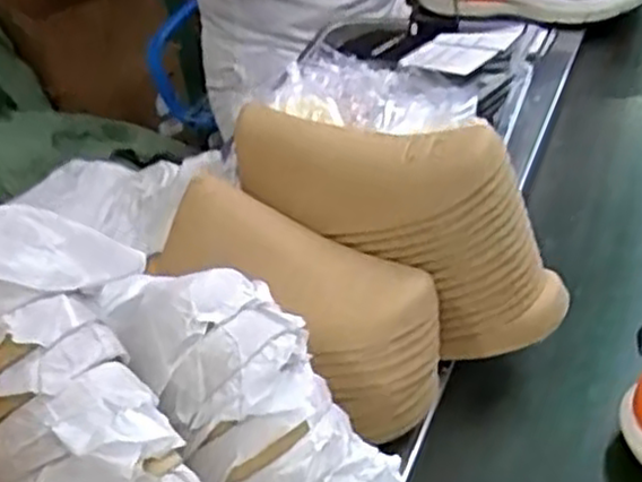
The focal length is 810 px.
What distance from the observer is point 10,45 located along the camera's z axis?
6.852 ft

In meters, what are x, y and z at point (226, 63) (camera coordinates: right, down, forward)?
(-0.135, -0.250, 1.224)

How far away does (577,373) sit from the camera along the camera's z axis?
23.68 inches

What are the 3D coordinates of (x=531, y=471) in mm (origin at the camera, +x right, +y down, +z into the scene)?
(142, 154, 530)

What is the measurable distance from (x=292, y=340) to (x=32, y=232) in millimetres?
133

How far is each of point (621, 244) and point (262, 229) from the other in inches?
14.93

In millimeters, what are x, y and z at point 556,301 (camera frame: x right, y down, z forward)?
(165, 43, 564)

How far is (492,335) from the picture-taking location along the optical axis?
0.57 metres

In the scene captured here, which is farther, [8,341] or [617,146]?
[617,146]

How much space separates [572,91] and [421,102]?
1.045 ft

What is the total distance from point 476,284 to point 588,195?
336 millimetres

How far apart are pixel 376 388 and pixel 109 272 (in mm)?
223

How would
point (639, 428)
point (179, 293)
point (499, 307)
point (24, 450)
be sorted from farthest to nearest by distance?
point (499, 307) → point (639, 428) → point (179, 293) → point (24, 450)

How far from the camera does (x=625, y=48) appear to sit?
1044 millimetres

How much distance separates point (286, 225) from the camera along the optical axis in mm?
554

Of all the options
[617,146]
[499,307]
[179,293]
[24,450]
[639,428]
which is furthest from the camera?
[617,146]

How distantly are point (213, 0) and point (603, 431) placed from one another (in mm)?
872

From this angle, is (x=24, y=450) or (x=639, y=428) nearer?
(x=24, y=450)

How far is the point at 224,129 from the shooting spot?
1311mm

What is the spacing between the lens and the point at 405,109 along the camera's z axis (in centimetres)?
77.3

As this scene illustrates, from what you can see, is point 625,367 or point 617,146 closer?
point 625,367

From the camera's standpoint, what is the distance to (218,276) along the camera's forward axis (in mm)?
399

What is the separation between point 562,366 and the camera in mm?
613
